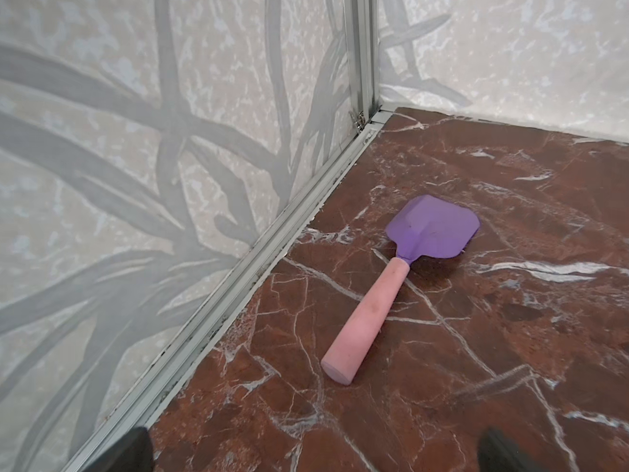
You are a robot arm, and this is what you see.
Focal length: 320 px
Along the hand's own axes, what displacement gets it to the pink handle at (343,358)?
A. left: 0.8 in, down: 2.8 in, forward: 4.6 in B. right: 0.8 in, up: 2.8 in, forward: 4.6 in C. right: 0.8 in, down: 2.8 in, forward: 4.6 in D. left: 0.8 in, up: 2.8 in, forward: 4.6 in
C

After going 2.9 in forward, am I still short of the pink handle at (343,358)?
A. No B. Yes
B

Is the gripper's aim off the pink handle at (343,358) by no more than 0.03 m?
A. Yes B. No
B

